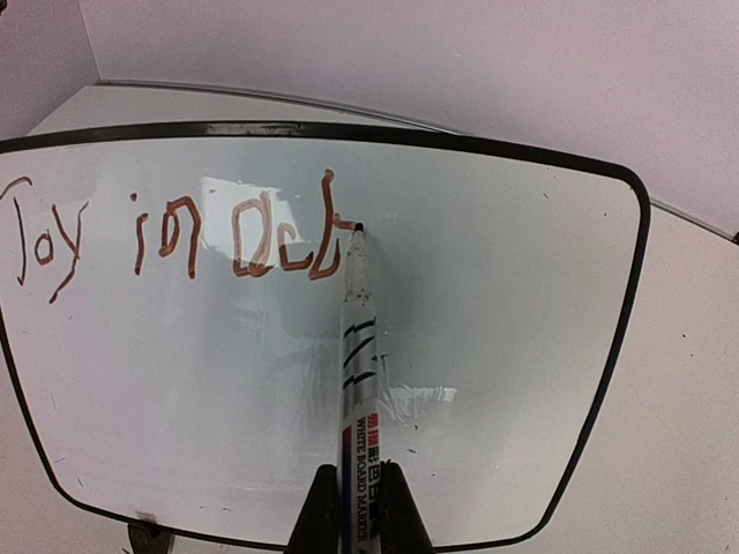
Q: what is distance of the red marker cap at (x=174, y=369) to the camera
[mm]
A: The camera can't see the red marker cap from here.
Q: What's the distance from my viewpoint to the marker at (x=356, y=346) (mm)?
A: around 104 millimeters
